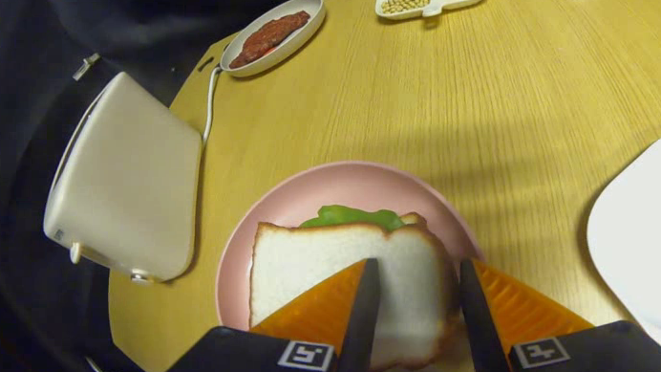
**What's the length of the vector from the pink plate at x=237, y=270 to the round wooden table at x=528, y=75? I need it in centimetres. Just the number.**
29.5

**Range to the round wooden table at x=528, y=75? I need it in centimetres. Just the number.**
20.8

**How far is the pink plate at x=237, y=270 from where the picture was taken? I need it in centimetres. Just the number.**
22.0

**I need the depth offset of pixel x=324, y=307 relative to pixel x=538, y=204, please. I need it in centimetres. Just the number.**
-5.2

